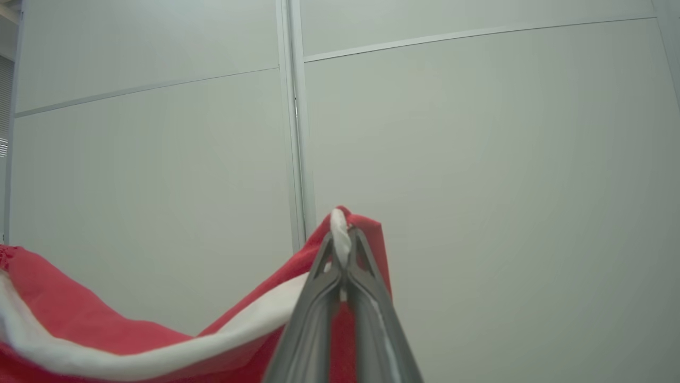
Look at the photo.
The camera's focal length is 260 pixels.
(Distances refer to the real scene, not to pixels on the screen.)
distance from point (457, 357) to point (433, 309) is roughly 12.4 centimetres
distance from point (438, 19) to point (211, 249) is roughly 84.2 centimetres
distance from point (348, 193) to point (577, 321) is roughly 62.1 centimetres
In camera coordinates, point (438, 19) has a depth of 64.2 centimetres.
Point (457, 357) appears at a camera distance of 62.6 centimetres.
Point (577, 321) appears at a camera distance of 59.5 centimetres.
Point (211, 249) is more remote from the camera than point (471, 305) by 9.6 centimetres.
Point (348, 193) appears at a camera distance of 69.1 centimetres.
